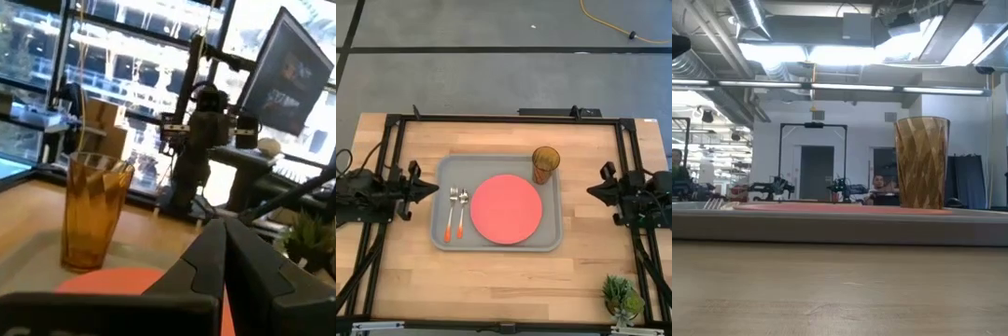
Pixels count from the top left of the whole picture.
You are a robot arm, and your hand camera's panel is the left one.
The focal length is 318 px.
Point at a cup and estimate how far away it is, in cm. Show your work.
Position in the image: (92, 211)
Edge pixels: (65, 208), (118, 218)
Size in pixels = sqrt((118 - 65)**2 + (218 - 208)**2) = 54 px
Actual size ~ 7.3 cm
Depth = focal length * actual size / size in pixels = 318 * 7.3 / 54 = 43.0 cm
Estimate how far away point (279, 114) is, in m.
1.316
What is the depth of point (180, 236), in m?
0.679
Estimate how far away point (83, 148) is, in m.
2.833
